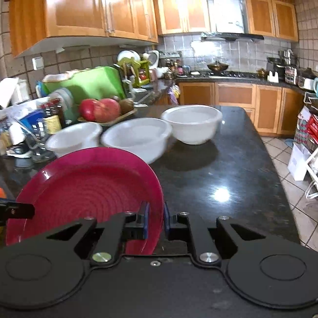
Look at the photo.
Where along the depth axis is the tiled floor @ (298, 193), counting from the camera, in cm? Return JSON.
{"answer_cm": 146.1}
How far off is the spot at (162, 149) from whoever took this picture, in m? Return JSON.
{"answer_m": 0.331}
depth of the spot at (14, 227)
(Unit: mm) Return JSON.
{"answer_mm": 131}
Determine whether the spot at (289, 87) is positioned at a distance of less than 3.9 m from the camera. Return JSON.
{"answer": true}
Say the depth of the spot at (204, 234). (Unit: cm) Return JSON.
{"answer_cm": 7.2}
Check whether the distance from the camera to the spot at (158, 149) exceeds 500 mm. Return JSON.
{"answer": false}
